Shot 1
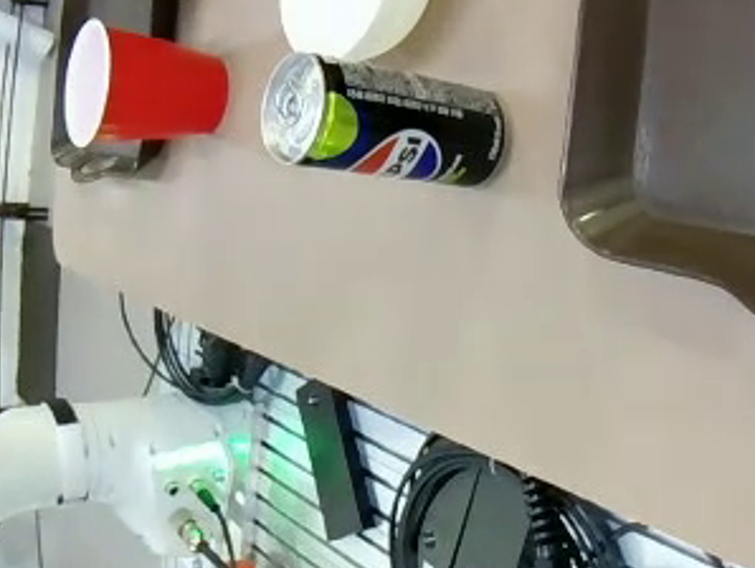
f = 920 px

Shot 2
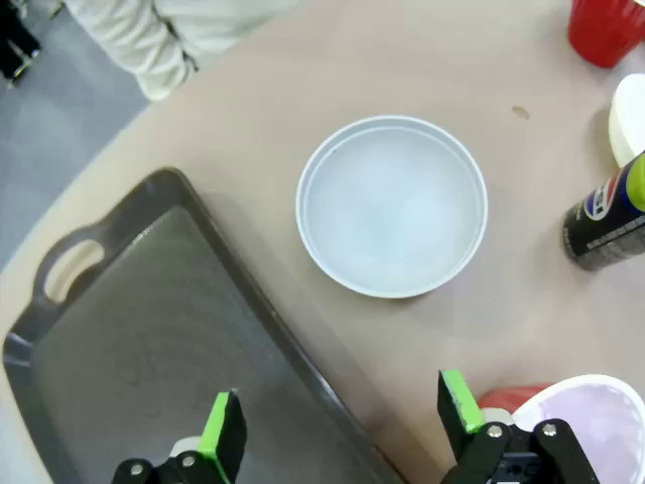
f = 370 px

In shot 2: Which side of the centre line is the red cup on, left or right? right
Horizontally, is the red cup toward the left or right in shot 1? left
